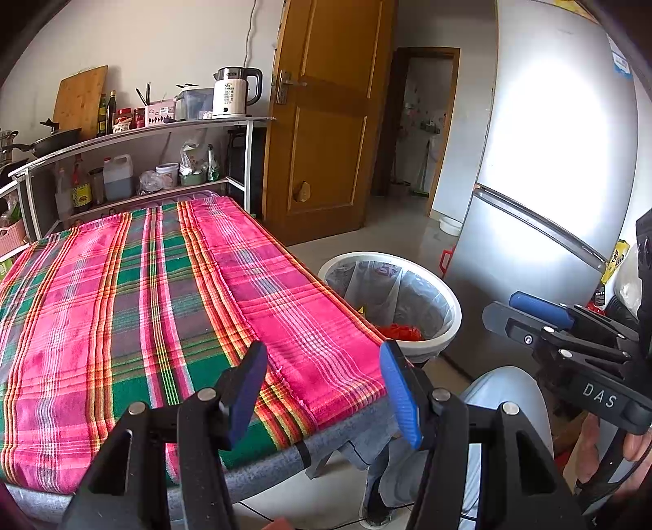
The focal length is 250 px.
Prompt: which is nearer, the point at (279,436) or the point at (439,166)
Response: point at (279,436)

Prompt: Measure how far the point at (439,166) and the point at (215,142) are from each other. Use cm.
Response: 211.0

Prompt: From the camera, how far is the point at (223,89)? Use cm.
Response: 72.8

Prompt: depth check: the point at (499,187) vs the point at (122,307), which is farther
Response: point at (499,187)

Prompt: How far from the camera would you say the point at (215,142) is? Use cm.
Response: 115.9

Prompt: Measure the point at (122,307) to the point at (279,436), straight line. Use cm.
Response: 22.4

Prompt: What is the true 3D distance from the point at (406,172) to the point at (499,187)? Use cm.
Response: 300.1

